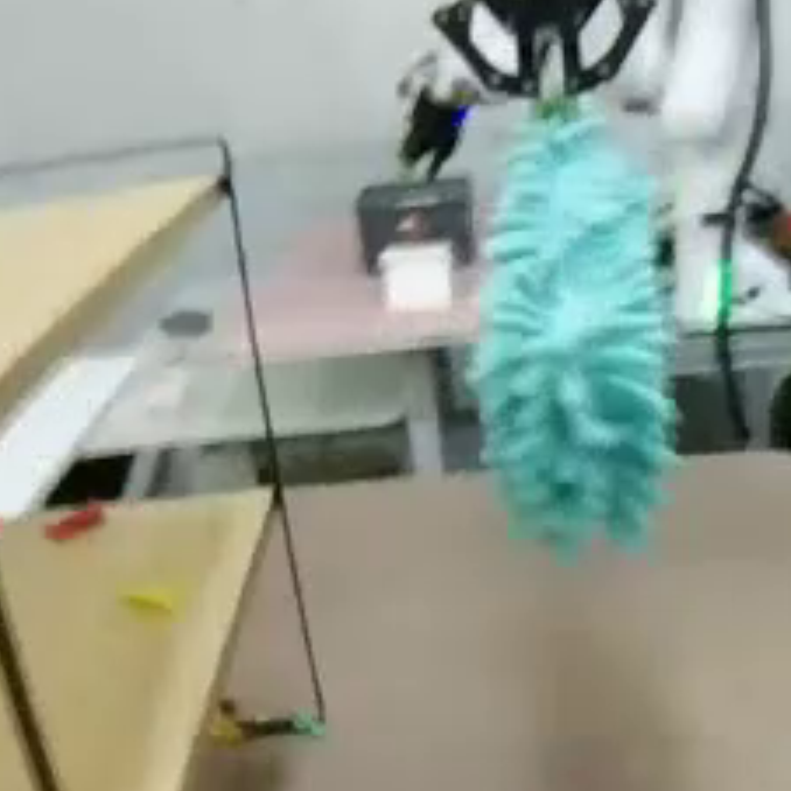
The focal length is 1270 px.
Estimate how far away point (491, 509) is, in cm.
104.4
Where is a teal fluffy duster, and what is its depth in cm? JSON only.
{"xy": [575, 355], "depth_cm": 43.2}
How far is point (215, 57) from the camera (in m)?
3.272
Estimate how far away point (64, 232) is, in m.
0.502
